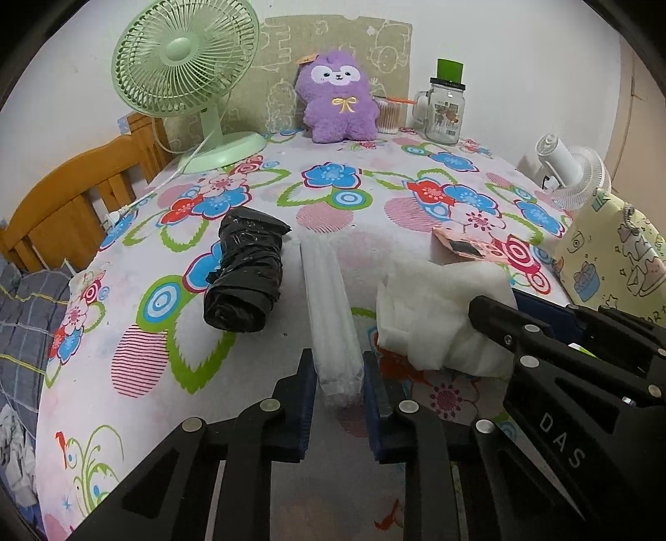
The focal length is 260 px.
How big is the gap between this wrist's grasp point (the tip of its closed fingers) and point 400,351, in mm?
34

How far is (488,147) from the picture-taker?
56.3cm

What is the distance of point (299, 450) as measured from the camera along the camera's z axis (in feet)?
0.212

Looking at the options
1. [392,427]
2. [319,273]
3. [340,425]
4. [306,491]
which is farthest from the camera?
[319,273]

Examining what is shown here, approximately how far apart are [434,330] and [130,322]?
8.35 inches

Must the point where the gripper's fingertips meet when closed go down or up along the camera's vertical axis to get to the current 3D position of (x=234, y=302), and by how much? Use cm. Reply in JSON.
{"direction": "up", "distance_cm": 2.9}

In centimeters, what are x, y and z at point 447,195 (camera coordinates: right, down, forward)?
(13.0, -11.1, 26.4)

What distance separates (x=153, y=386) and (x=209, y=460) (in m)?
0.100

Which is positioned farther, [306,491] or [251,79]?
[251,79]

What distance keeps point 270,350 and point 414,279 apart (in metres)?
0.092

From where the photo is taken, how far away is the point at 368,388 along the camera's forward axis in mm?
95

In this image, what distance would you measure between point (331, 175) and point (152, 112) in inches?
11.20

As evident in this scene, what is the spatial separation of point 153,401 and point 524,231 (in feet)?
1.208

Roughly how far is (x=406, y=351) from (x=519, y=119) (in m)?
0.834

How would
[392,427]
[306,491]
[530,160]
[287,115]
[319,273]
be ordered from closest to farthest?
[392,427] < [306,491] < [319,273] < [287,115] < [530,160]

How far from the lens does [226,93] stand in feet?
0.854

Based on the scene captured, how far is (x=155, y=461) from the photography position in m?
0.046

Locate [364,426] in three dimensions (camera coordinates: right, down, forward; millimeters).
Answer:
(15, 68, 115)

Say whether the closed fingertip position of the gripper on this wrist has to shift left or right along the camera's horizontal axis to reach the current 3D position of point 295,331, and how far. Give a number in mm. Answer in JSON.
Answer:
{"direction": "left", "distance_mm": 24}

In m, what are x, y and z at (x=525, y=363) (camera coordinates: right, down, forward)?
(0.059, 0.022, 0.061)

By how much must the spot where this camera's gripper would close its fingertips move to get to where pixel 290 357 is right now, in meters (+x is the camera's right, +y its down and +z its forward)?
(-0.025, 0.003, 0.011)

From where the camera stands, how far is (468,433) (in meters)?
0.065

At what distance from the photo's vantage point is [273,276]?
0.152m

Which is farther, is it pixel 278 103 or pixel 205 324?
pixel 278 103

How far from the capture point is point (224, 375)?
5.21 inches

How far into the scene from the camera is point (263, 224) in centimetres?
17.9
